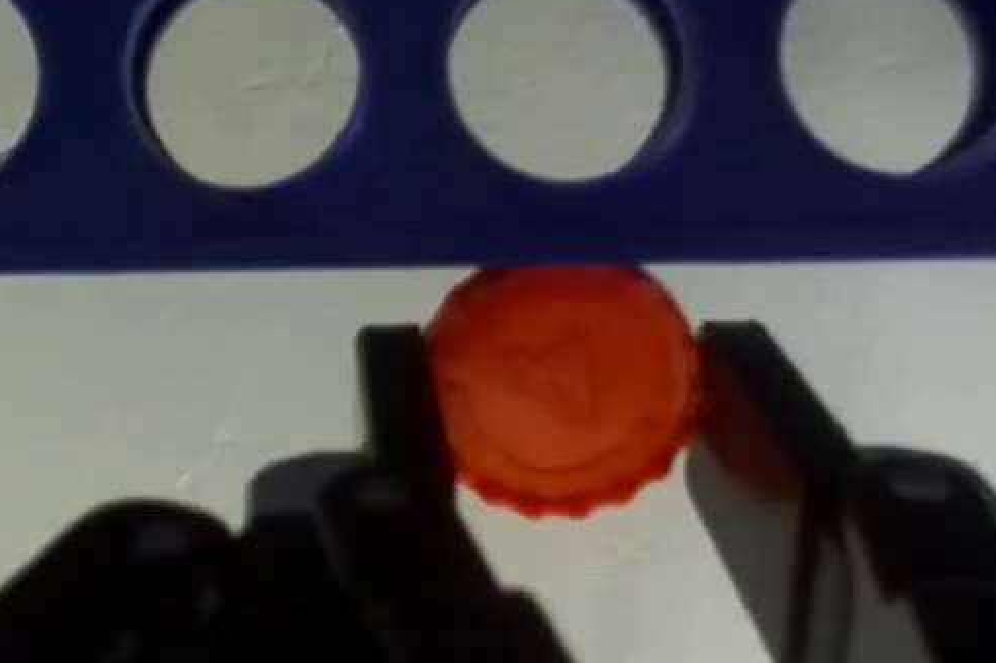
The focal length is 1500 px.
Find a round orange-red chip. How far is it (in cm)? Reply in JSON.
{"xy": [559, 340], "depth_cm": 16.1}
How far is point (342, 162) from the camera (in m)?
0.163
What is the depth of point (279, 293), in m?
0.309
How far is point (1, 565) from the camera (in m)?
0.304
